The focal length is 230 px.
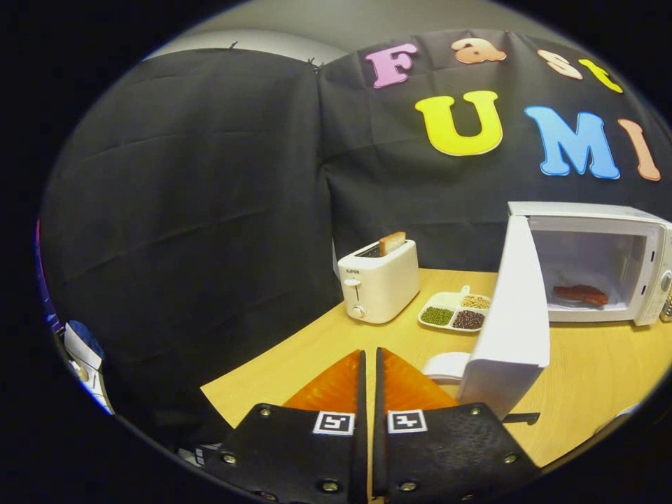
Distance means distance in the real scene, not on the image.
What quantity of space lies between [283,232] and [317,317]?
41.8 cm

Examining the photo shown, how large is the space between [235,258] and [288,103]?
2.383 feet

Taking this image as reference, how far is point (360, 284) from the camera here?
0.458 meters

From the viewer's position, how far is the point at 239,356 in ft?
2.231

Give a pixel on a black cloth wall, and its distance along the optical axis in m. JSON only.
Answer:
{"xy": [197, 210], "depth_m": 0.593}

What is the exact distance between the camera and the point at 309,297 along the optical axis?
89.1 centimetres

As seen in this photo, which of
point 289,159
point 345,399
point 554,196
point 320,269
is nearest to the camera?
point 345,399

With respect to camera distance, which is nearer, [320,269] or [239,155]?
[239,155]

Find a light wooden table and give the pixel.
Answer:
[589, 378]

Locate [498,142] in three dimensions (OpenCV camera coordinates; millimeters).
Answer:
(515, -433, 532)

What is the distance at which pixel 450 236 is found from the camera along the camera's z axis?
0.719 meters

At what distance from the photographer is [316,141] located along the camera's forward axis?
2.822 feet

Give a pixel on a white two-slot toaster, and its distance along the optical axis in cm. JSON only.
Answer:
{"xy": [378, 280], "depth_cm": 44.0}

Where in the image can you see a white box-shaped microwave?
[600,262]

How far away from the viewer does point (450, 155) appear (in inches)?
25.72

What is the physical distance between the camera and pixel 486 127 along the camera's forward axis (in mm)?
538

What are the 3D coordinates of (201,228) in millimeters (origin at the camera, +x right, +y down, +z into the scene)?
(-412, -84, 607)

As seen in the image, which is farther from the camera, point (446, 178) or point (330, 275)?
point (330, 275)

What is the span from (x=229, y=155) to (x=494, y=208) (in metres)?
0.893

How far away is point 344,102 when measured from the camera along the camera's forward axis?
803mm

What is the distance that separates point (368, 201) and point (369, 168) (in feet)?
0.508
